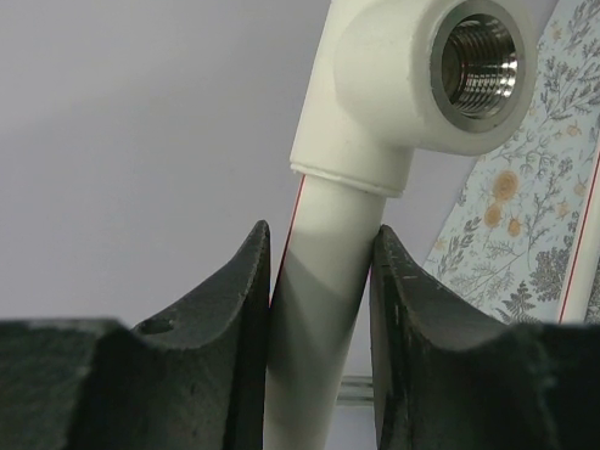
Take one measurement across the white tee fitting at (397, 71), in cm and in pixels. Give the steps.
True size ≈ 5.6 cm
Edge pixels: (319, 50), (527, 106)
Apparent size = √((527 − 319)² + (106 − 50)²) = 215 px
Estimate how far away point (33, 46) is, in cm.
44.0
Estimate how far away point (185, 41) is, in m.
0.479
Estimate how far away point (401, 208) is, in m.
0.649
